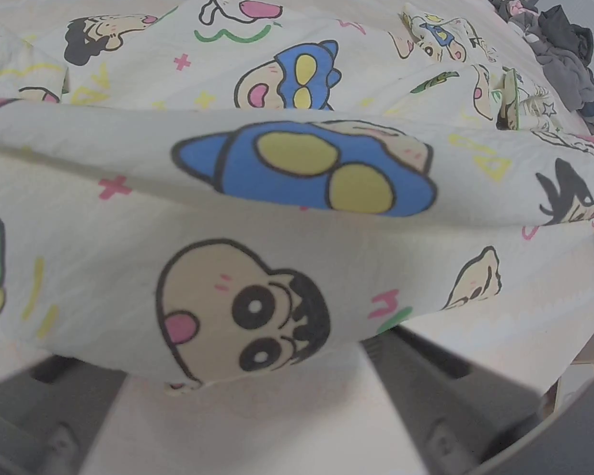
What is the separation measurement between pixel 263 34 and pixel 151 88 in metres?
0.062

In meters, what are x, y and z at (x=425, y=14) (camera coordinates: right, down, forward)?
(0.160, -0.238, 0.199)

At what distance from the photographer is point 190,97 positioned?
0.090 m

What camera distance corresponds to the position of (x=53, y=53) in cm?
7.2

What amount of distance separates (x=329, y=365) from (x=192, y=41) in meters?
0.158

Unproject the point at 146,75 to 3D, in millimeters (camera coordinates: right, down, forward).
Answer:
(-67, -72, 83)

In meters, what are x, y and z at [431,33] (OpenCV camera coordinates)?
(0.142, -0.187, 0.179)

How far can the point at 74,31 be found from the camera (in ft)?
0.235

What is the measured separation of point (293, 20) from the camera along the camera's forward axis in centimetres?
10.3

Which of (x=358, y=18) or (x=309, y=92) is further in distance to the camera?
(x=358, y=18)

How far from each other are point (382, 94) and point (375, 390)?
0.152 meters

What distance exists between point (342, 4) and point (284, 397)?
0.298 metres

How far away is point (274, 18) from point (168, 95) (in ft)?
0.233

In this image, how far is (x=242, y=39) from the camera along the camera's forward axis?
9.4 centimetres

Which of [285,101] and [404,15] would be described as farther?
[404,15]

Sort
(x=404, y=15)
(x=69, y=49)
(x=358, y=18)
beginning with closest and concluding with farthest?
(x=69, y=49) < (x=358, y=18) < (x=404, y=15)

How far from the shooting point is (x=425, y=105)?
0.135 meters

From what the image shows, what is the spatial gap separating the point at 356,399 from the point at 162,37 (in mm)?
191

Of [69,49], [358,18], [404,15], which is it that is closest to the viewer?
[69,49]

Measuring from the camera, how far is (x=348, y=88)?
0.403 ft

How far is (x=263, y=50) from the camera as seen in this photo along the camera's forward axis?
9.8 centimetres

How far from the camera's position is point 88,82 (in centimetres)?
7.4
